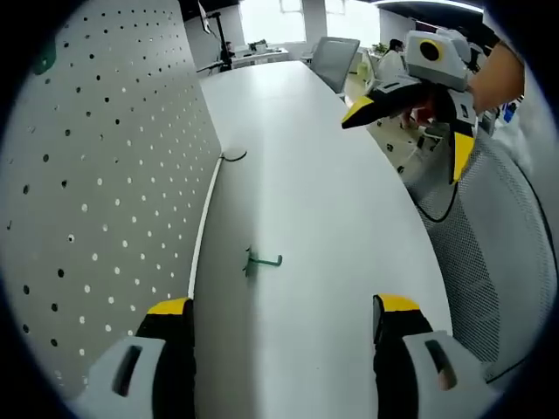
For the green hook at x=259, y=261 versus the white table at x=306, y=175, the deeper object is the white table.
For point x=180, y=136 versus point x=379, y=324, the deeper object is point x=180, y=136.
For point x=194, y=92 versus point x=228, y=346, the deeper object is point x=194, y=92.
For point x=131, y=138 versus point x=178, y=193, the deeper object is point x=178, y=193.
